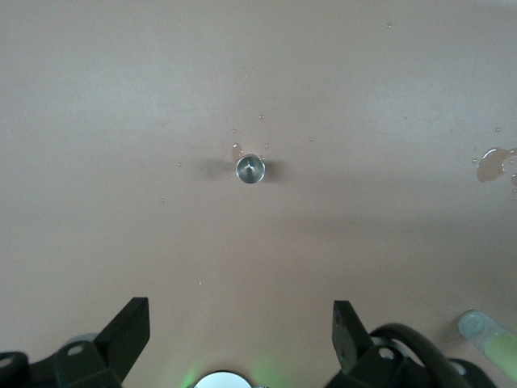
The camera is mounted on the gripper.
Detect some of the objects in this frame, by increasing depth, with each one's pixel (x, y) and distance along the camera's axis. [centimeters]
small metal cup: [250, 168]; 53.3 cm
green translucent tube: [493, 340]; 65.2 cm

